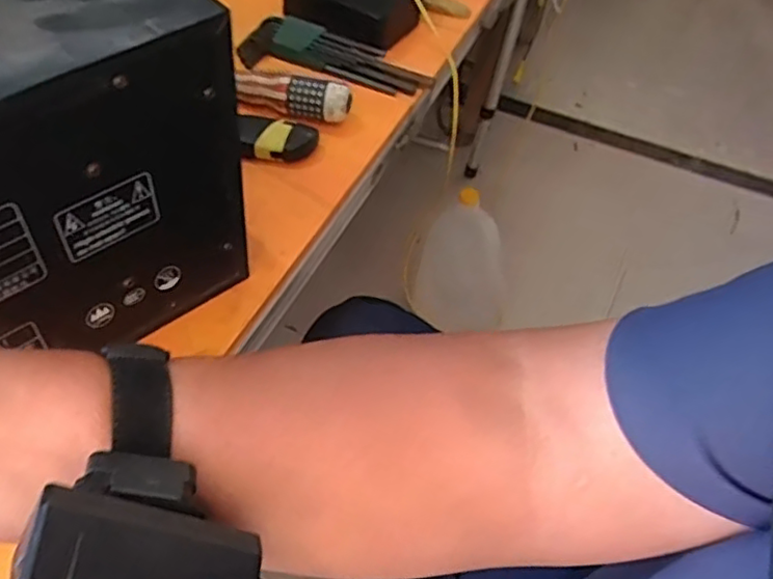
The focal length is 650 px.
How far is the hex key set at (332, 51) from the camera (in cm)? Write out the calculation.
Endpoints: (238, 46), (430, 82)
Physical span ≈ 17.7 cm
Span in the image = √((430 - 238)² + (82 - 46)²) = 195 px
Distance = focal length · physical span / span in the image = 650 · 17.7 / 195 = 59.0 cm
